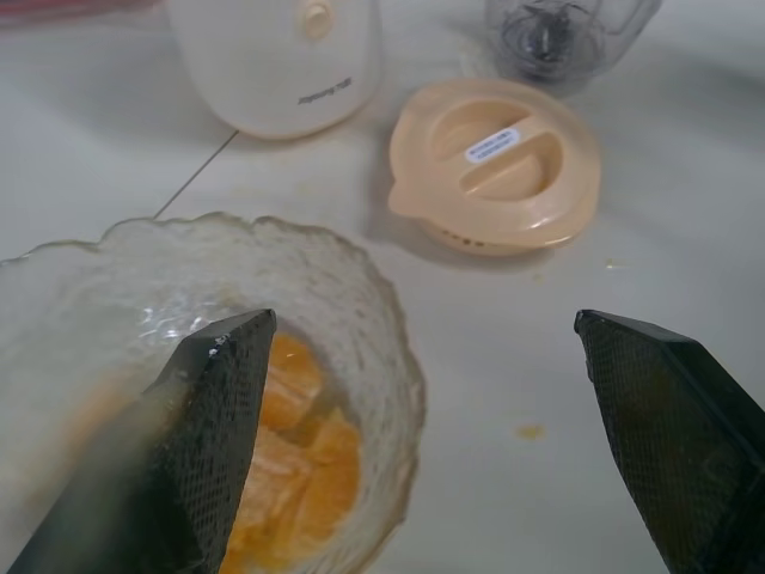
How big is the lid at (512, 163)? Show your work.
Actual size ≈ 12.7 cm
Edges: (390, 154), (601, 171)
Size in the image = √((601 - 390)² + (171 - 154)²) = 212 px
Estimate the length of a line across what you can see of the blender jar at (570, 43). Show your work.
Actual size ≈ 10.2 cm
Edges: (491, 43), (631, 43)
Size in the image = 631 - 491 = 140 px
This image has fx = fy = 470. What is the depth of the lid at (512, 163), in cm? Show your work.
Depth = focal length · actual size / size in the image = 470 · 12.7 / 212 = 28.2 cm
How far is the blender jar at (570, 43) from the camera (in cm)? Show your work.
Depth = focal length · actual size / size in the image = 470 · 10.2 / 140 = 34.2 cm
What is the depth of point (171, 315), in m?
0.23
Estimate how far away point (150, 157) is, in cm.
31.6
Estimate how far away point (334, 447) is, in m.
0.20
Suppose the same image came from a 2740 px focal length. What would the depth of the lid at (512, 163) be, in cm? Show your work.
Depth = focal length · actual size / size in the image = 2740 · 12.7 / 212 = 164.1 cm
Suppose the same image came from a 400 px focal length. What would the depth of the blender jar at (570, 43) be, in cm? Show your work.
Depth = focal length · actual size / size in the image = 400 · 10.2 / 140 = 29.1 cm
